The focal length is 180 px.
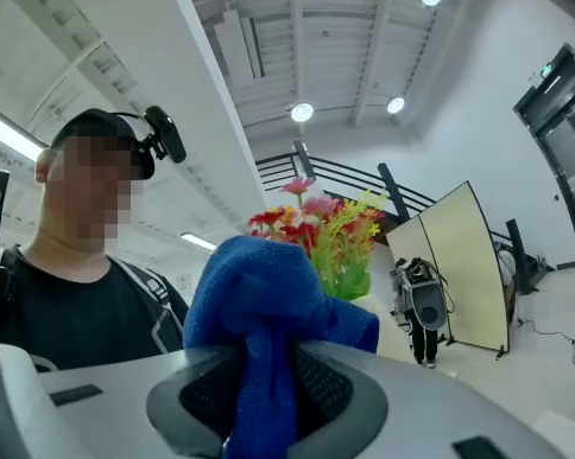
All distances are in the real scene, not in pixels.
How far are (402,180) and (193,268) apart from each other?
6746mm

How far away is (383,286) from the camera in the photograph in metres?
4.147

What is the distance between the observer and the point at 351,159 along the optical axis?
17.794ft

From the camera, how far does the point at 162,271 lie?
4522 mm

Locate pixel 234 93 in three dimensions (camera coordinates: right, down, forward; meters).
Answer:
(-1.285, -3.608, 4.040)

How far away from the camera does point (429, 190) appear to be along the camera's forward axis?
16.148ft

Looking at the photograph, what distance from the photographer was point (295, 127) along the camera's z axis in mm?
5755

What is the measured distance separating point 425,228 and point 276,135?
5.336 metres

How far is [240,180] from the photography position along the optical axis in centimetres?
202.1

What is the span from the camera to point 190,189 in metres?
2.211

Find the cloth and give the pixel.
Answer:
[260,344]

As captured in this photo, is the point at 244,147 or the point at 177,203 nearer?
the point at 244,147

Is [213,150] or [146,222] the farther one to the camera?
[146,222]

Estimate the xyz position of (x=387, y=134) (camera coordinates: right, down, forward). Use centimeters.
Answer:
(353.0, -337.4, 567.2)

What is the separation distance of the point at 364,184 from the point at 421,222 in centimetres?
187.6

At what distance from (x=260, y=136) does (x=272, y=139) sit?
0.405 metres

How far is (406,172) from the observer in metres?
5.169

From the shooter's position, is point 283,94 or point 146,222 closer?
point 146,222
